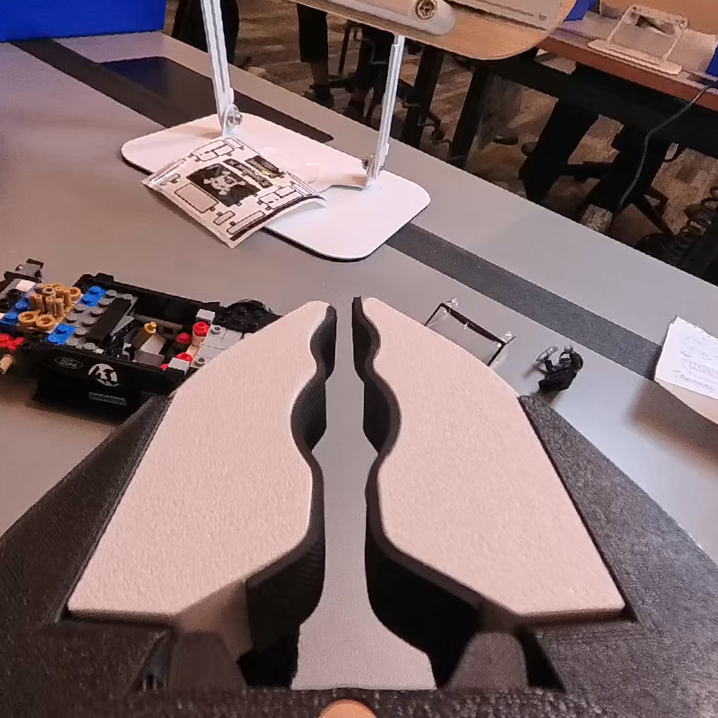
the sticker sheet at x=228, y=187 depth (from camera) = 0.411m
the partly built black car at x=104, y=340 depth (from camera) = 0.253m
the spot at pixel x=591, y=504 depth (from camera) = 0.078m
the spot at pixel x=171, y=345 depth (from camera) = 0.292m
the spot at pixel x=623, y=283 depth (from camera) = 0.462m
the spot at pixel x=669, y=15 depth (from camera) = 1.408m
